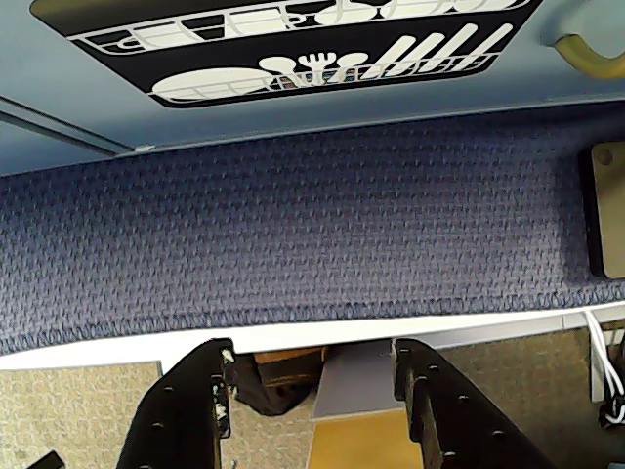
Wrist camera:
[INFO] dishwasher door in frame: Yes.
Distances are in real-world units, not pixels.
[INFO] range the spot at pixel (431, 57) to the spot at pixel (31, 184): 18.5 centimeters.
